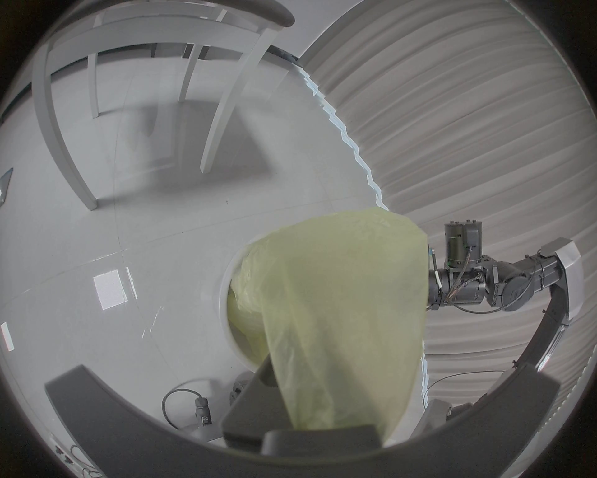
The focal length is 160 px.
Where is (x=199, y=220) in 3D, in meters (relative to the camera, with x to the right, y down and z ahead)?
(-0.270, -0.054, 0.389)

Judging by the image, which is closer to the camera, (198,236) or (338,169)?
(198,236)

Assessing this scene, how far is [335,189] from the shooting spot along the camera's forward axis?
0.844 metres

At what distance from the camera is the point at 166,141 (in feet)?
1.187

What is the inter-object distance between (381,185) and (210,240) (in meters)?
1.309

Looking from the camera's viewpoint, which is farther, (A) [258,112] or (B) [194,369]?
(A) [258,112]

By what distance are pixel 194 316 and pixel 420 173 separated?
147.8 centimetres

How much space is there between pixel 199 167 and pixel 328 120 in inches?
47.67

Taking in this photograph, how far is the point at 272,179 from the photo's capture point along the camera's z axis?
58.6 centimetres

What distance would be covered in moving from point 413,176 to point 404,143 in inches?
10.38

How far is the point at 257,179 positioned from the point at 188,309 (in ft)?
1.499

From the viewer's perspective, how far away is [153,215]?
12.41 inches

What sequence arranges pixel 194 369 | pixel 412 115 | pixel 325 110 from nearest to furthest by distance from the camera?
pixel 194 369 → pixel 412 115 → pixel 325 110

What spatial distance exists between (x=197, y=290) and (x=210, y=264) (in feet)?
0.237

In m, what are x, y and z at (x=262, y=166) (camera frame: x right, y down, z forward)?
(-0.139, -0.282, 0.575)

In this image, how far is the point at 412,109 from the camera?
2.729ft

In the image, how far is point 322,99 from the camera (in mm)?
1234

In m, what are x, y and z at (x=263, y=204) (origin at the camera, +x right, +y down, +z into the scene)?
(-0.121, -0.121, 0.532)

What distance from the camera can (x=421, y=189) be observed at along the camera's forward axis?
973 mm

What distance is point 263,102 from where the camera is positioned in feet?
2.293

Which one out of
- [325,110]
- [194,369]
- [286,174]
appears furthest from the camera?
[325,110]

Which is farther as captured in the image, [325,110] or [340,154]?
[325,110]

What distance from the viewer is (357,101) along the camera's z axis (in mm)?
1056
